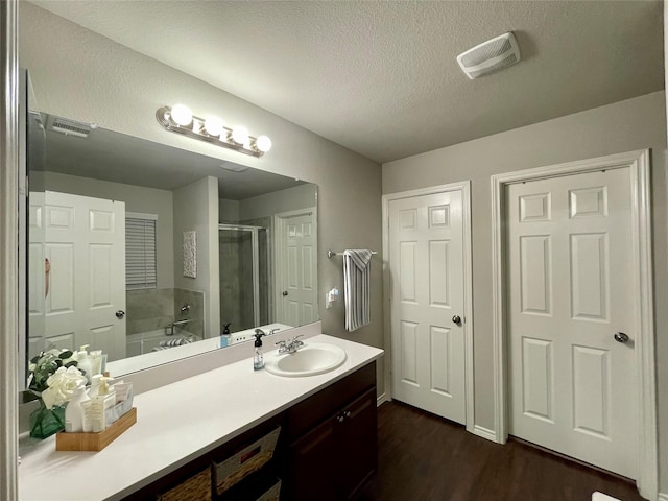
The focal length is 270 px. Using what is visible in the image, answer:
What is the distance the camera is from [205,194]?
1484 mm

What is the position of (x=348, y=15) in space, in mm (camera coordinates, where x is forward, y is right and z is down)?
(1051, 55, -912)

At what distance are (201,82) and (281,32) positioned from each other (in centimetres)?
57

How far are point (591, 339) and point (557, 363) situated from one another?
0.87 ft

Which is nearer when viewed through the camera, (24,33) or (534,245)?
(24,33)

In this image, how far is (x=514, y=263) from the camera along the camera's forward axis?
6.70 ft

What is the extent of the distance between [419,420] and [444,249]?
1478mm

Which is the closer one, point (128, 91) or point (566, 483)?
point (128, 91)

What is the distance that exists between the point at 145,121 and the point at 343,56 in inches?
37.9

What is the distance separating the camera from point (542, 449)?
194 centimetres

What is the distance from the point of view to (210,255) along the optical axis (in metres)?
1.48

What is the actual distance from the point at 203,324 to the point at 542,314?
7.36 ft

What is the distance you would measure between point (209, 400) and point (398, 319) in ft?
6.07

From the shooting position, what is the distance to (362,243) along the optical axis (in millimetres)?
2428

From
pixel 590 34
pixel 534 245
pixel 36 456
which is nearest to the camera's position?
pixel 36 456

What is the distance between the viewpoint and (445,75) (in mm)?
1390

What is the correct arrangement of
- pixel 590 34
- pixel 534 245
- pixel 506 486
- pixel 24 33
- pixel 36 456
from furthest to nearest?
pixel 534 245 → pixel 506 486 → pixel 590 34 → pixel 24 33 → pixel 36 456

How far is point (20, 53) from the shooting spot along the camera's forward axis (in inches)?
37.7

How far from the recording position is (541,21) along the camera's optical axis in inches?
42.3

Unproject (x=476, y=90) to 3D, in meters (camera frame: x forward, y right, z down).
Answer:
(1.51, 0.80, -0.89)

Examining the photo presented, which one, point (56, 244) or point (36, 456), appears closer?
point (36, 456)

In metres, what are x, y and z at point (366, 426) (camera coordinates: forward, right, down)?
(1.53, 0.19, 0.99)

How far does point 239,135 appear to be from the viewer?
5.03ft
